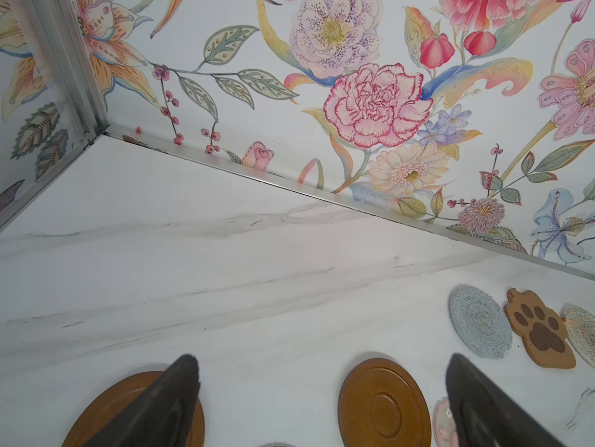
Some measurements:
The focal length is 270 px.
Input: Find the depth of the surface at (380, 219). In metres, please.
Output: Roughly 0.491 m.
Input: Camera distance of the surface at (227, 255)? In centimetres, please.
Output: Approximately 38.5 cm.
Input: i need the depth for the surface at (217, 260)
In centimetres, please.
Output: The surface at (217, 260) sits about 37.8 cm away.
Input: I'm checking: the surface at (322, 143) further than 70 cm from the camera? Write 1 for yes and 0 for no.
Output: 0
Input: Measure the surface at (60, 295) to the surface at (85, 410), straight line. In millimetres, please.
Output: Estimated: 120 mm.
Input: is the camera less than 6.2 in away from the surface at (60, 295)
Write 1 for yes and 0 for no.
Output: 0
